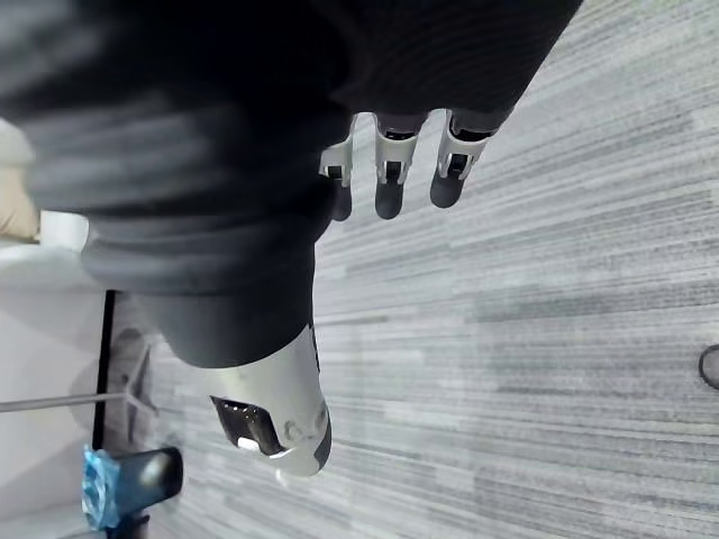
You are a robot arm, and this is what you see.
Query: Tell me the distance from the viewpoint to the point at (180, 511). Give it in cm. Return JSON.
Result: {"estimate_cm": 125.3}
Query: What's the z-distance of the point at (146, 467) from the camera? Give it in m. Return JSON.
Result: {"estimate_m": 1.204}
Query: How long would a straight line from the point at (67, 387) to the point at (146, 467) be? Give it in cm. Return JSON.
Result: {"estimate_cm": 95.8}
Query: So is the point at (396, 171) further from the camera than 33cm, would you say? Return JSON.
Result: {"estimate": false}
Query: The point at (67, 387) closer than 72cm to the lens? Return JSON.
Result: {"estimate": false}
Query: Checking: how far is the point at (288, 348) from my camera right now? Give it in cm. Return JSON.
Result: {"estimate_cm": 7.6}
